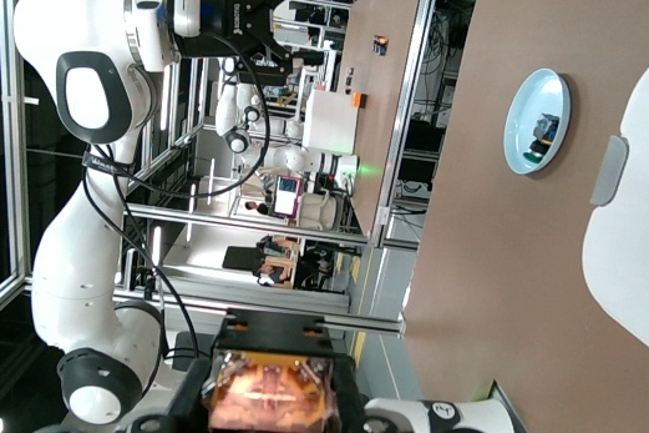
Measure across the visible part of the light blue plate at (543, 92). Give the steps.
Physical size ≈ 18.2 cm
Edges: (522, 173), (552, 70)
Size in pixels = √((552 − 522)² + (173 − 70)²) = 107 px
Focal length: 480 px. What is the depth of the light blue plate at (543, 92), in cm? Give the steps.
Depth = focal length × physical size ÷ size in pixels = 480 × 18.2 ÷ 107 = 81.6 cm
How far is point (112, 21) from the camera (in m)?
0.529
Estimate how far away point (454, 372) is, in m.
1.074
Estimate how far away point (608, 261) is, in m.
0.427
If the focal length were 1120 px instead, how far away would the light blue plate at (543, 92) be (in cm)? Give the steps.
Depth = focal length × physical size ÷ size in pixels = 1120 × 18.2 ÷ 107 = 190.5 cm
